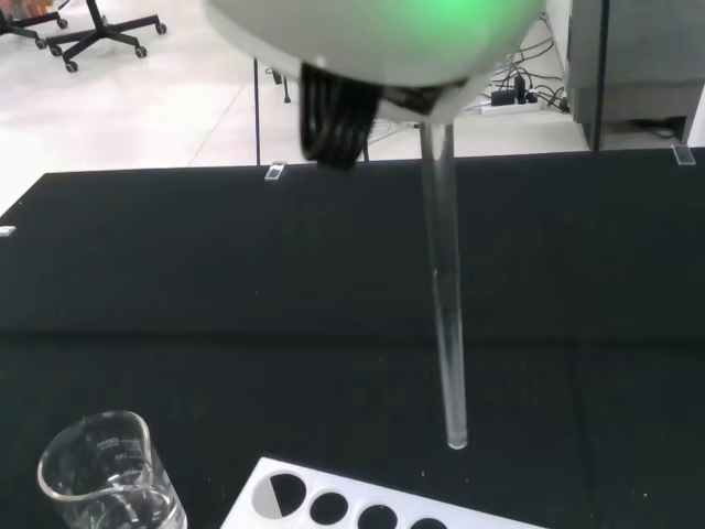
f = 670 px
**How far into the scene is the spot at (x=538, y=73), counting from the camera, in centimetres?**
~290.8 cm

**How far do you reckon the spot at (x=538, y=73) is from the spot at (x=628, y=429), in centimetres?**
~265.1 cm

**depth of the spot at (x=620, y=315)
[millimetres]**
~598 mm

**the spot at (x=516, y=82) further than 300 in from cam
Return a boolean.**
false

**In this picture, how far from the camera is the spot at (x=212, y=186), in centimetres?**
~86.5 cm

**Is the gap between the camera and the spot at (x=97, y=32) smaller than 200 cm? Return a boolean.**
false

